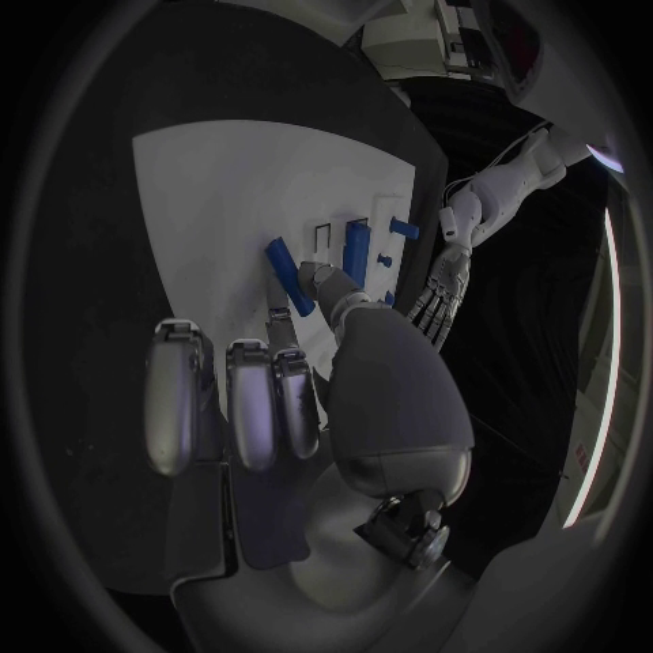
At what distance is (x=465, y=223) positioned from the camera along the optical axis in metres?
0.32

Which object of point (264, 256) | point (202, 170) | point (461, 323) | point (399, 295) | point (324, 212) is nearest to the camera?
point (202, 170)

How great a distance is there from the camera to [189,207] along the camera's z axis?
83 mm

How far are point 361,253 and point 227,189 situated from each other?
5.07 inches

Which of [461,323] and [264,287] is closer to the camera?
[264,287]

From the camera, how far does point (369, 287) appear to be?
277 mm

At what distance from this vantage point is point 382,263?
26.0 cm

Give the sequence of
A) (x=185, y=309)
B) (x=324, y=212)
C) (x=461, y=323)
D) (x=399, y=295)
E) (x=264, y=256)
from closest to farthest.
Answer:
(x=185, y=309), (x=264, y=256), (x=324, y=212), (x=399, y=295), (x=461, y=323)

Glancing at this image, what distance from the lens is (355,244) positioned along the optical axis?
0.559 ft

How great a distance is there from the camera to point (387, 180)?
22.1 cm

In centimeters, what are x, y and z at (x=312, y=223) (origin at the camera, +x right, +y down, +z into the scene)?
(-0.8, -7.4, 15.7)

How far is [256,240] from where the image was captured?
0.12 m

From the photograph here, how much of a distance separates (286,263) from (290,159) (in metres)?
0.07

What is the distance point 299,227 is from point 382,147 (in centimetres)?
16.3

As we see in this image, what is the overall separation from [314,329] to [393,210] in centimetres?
19.4

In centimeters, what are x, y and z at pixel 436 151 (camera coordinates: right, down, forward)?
(30.9, -37.6, 35.3)

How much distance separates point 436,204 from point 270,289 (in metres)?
0.62

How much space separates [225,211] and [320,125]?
0.10 m

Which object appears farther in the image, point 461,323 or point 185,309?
point 461,323

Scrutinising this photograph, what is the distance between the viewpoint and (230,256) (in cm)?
11.4

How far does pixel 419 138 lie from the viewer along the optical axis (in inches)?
10.29

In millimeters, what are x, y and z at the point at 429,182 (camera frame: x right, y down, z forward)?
(280, -297, 374)

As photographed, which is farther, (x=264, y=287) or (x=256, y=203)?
(x=264, y=287)
